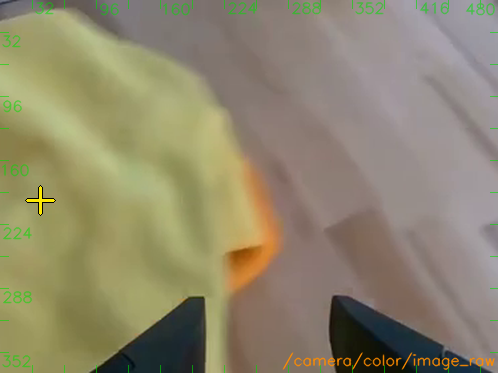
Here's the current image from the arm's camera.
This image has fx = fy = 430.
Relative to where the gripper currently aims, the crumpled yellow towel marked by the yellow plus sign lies 9.1 cm left and 0.9 cm up.
